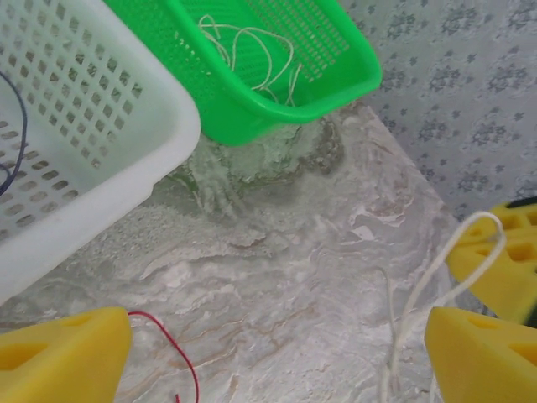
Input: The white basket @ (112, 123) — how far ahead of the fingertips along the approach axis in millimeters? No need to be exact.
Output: 142
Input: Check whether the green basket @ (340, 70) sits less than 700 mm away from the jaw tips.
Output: yep
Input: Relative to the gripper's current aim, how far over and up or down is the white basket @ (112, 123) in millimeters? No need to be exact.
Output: 106 left, then 26 up
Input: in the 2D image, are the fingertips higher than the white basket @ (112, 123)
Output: nope
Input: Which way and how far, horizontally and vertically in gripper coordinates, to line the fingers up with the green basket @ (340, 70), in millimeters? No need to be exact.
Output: 82 right, then 42 up
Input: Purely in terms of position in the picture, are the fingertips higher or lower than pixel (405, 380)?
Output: higher
